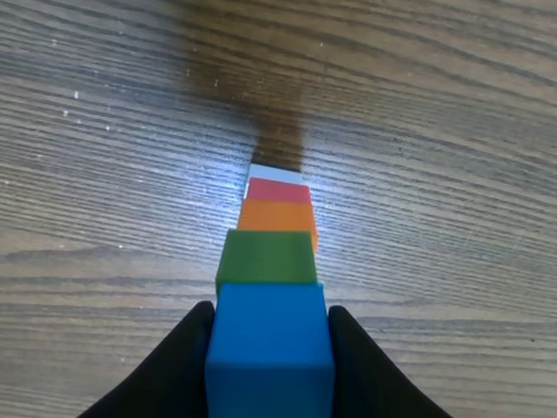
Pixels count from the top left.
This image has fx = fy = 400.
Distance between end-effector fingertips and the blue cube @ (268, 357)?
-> 19 millimetres.
